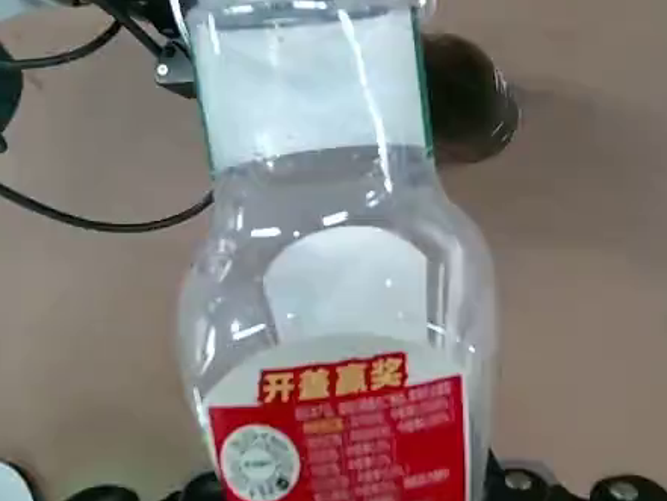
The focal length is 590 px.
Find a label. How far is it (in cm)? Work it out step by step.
Pixel: (342, 465)
Edges: (221, 476), (463, 441)
Span in pixels = √((463 − 221)² + (476 − 441)²) = 245 px
Actual span ≈ 3.8 cm
Depth = focal length × actual span / span in pixels = 590 × 3.8 / 245 = 9.2 cm
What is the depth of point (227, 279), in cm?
9.4
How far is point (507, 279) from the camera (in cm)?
57.3
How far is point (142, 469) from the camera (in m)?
0.69
